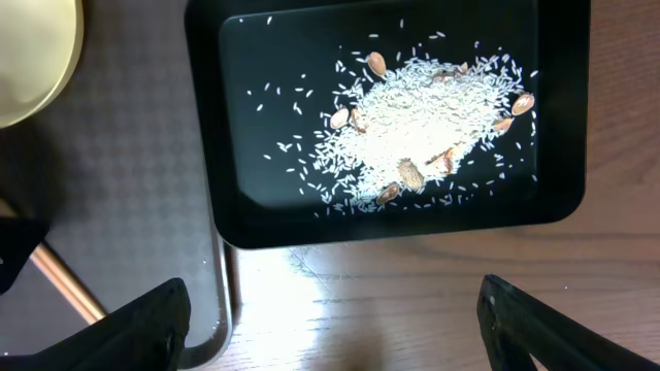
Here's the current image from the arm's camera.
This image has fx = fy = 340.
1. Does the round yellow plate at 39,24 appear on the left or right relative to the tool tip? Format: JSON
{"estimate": "left"}
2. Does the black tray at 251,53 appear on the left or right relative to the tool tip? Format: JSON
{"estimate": "left"}
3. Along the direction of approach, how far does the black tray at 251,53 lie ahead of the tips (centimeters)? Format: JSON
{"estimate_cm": 20.9}
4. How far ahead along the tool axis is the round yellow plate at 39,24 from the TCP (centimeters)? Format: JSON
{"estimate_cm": 21.2}
